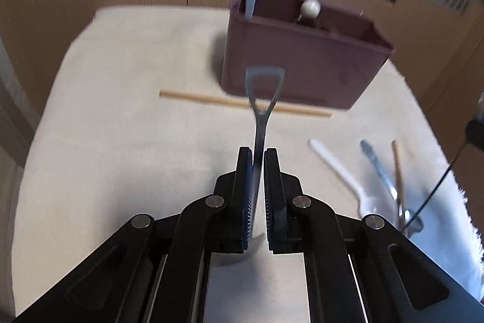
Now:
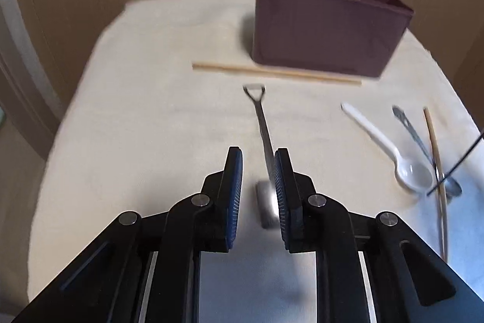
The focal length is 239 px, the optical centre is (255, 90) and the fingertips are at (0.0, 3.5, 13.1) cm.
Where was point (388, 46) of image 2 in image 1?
[363, 76]
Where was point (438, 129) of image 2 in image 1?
[406, 162]
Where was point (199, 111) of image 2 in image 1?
[166, 147]
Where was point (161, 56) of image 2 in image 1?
[128, 79]
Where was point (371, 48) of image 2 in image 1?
[344, 75]
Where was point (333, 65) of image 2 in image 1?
[303, 96]
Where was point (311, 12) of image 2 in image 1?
[285, 48]
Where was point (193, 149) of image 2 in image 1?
[160, 189]
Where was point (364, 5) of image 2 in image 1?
[342, 43]
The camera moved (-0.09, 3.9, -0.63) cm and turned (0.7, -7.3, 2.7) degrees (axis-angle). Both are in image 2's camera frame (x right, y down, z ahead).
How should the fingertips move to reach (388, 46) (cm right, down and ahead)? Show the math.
In image 1: (363, 76)
Lens distortion: too large to triangulate
Estimated depth: about 25.1 cm
Right of the camera: about 15.9 cm
Down from the camera: about -5.3 cm
Offset = (right, down, depth) - fingertips = (15.9, -5.3, 25.1) - (0.0, 3.5, 13.1) = (15.9, -8.8, 12.0) cm
Between the fingers? no
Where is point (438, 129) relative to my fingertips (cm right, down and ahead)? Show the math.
In image 1: (406, 162)
Lens distortion: too large to triangulate
Estimated depth: about 23.3 cm
Right of the camera: about 23.1 cm
Down from the camera: about 4.8 cm
Offset = (right, down, depth) - fingertips = (23.1, 4.8, 23.3) - (0.0, 3.5, 13.1) = (23.1, 1.3, 10.2) cm
Between the fingers? no
